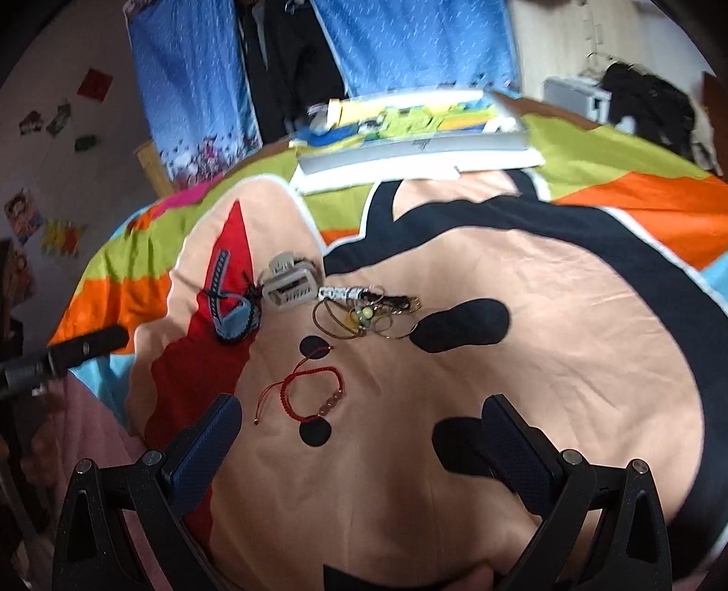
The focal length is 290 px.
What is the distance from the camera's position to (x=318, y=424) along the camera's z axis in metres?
0.211

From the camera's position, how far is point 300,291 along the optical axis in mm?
312

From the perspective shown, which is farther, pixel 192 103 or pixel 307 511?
pixel 192 103

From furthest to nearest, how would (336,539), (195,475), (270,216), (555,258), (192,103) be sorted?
1. (192,103)
2. (270,216)
3. (555,258)
4. (336,539)
5. (195,475)

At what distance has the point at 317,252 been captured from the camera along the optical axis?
362 millimetres

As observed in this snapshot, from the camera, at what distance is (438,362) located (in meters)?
0.236

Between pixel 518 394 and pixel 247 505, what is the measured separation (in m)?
0.230

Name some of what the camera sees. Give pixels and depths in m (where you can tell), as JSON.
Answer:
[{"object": "box", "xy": [290, 283], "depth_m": 0.308}, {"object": "red cord bracelet", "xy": [312, 393]}, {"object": "strap", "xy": [225, 299]}, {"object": "bangles", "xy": [367, 313]}]

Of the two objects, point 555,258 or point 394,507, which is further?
point 555,258

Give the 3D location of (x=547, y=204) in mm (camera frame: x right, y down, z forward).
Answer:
(226, -117, 288)

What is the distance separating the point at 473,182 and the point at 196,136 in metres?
1.321

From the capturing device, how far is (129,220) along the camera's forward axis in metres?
0.682

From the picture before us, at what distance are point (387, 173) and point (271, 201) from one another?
6.97 inches

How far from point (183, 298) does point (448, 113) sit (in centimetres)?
55.5

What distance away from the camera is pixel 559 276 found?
0.239 meters

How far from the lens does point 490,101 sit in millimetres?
430

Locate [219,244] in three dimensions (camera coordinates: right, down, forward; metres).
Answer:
(-0.225, -0.082, 0.401)

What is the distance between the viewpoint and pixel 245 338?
309 mm
